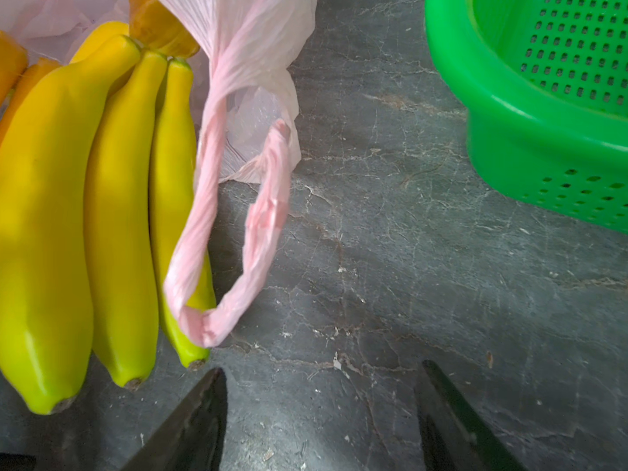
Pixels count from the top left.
Input: The green basket at (590,67) - right of the hand or not?
Output: yes
Input: Which direction, left or right, aligns the end effector with the yellow banana at (173,142)?
Output: left
Input: What is the depth gap between the gripper fingertips and the green basket at (590,67), along the approach direction only?
Output: 14.4cm
Input: What up/down adjustment of the end effector, in its own frame, centers it on the green basket at (590,67)?
Output: up: 8.9cm
Input: find the forward offset of the yellow banana at (173,142) from the fingertips along the approach axis
Output: 11.1cm
Input: Point the gripper at the yellow banana at (173,142): going by the camera picture, up or down?
Output: up
